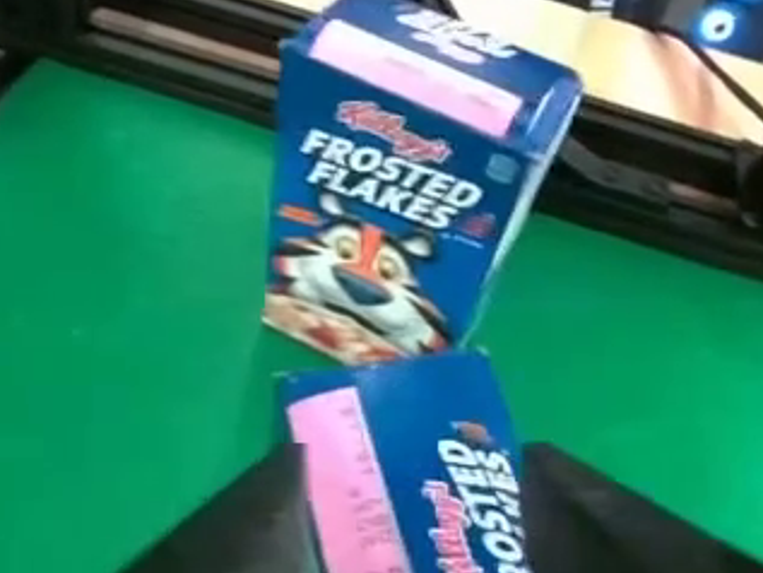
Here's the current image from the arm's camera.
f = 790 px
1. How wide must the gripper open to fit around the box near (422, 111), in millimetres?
approx. 73 mm
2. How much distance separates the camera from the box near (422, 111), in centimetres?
approx. 19.6 cm
